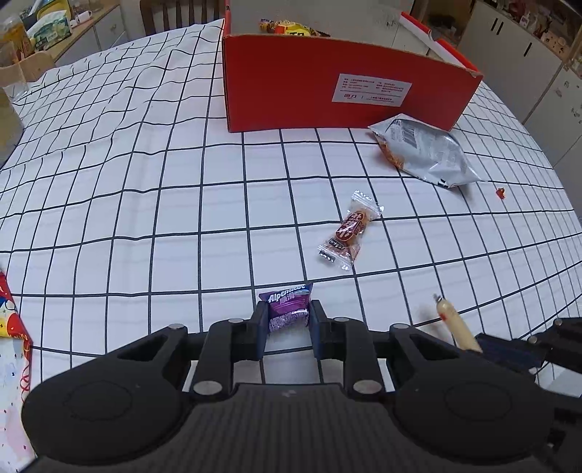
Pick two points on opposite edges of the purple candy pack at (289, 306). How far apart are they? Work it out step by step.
Physical span: about 1.9 cm
Edges: (285, 289), (293, 322)
Span in the image = sqrt((293 - 285)^2 + (322 - 289)^2) = 34 px
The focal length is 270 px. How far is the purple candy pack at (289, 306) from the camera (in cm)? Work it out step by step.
Depth = focal length * physical span / span in the image = 270 * 1.9 / 34 = 15.1 cm
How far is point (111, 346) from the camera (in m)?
0.156
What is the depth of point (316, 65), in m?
0.194
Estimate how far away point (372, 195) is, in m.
0.235
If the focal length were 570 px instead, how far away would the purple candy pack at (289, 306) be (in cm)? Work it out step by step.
Depth = focal length * physical span / span in the image = 570 * 1.9 / 34 = 31.9 cm
